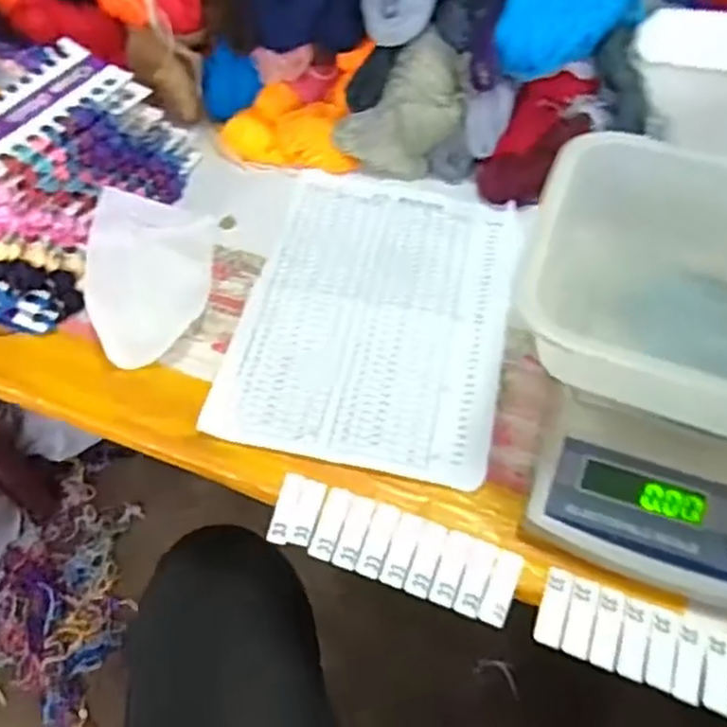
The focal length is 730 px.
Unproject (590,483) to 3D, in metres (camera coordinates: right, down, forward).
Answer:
(0.147, 0.078, 0.474)

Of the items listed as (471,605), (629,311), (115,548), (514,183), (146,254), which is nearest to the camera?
(471,605)

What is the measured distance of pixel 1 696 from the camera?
39.46 inches

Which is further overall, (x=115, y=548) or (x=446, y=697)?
(x=115, y=548)

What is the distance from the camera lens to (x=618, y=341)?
51.1 cm

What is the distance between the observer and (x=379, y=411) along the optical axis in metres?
0.542

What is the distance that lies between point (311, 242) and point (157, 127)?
0.600 feet

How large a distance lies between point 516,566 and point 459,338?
0.186 meters

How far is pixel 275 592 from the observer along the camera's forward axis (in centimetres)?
54.4

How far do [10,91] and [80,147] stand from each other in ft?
0.267

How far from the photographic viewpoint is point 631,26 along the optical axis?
0.707m

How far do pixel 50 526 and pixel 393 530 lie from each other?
2.786 ft

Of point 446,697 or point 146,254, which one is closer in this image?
point 146,254

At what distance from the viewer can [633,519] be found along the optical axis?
18.36 inches

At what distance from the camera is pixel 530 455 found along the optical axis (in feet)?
1.713

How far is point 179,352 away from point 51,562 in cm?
71.6

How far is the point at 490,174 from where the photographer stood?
68.1cm

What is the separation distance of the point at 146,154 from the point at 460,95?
0.289 meters

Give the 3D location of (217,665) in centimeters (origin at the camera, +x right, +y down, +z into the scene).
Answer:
(-9.9, 20.4, 48.8)

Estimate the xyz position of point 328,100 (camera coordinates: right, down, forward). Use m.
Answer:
(-0.034, -0.254, 0.707)

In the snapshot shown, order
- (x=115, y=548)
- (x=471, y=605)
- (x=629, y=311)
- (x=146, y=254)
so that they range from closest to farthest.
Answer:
(x=471, y=605) < (x=629, y=311) < (x=146, y=254) < (x=115, y=548)

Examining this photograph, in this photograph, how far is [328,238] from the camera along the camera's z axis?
0.647 m

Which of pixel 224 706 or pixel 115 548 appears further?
pixel 115 548
